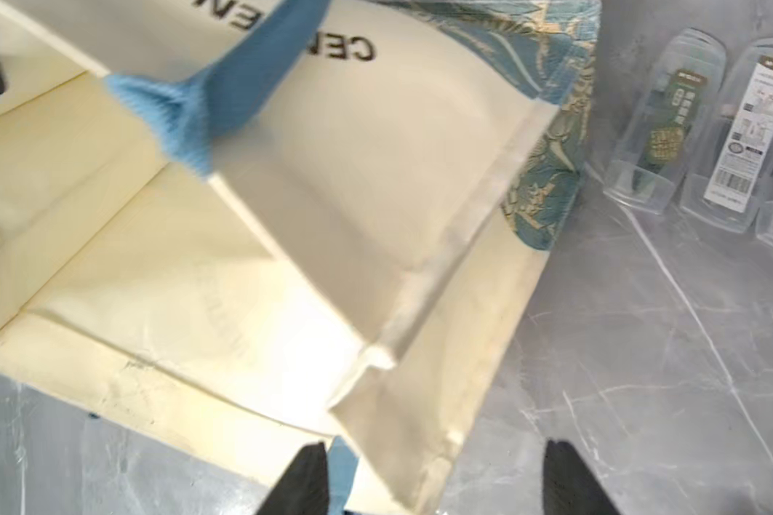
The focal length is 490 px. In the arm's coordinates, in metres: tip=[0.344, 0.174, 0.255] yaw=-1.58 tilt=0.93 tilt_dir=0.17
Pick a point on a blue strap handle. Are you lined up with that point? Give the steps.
Blue strap handle: pixel (193, 110)
Where the gripper would land if lowered vertically: (509, 451)
Error right in the image ≈ -0.058 m
Error up in the image ≈ 0.078 m
Image right, in the arm's axes = (cos(yaw), sin(yaw)) = (cos(-1.58), sin(-1.58)) = (-0.009, -1.000)
Image up, in the arm's axes = (-sin(yaw), cos(yaw)) = (1.000, -0.009)
Move = error right × image right + error up × image up = -0.058 × (-0.009, -1.000) + 0.078 × (1.000, -0.009) = (0.079, 0.057) m
Target = tip + move = (0.344, 0.174) + (0.079, 0.057) = (0.423, 0.231) m
Distance to move = √(0.079² + 0.057²) = 0.097 m
Lined up (within 0.02 m)? 0.097 ≥ 0.02, so no
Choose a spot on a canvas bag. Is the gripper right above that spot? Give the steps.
Canvas bag: pixel (387, 189)
Where the gripper would land if lowered vertically: (509, 451)
Error right in the image ≈ -0.020 m
Error up in the image ≈ 0.076 m
Image right, in the arm's axes = (cos(yaw), sin(yaw)) = (cos(-1.58), sin(-1.58)) = (-0.009, -1.000)
Image up, in the arm's axes = (-sin(yaw), cos(yaw)) = (1.000, -0.009)
Move = error right × image right + error up × image up = -0.020 × (-0.009, -1.000) + 0.076 × (1.000, -0.009) = (0.076, 0.019) m
Target = tip + move = (0.344, 0.174) + (0.076, 0.019) = (0.420, 0.193) m
Distance to move = √(0.076² + 0.019²) = 0.078 m
Lined up (within 0.02 m)? 0.078 ≥ 0.02, so no
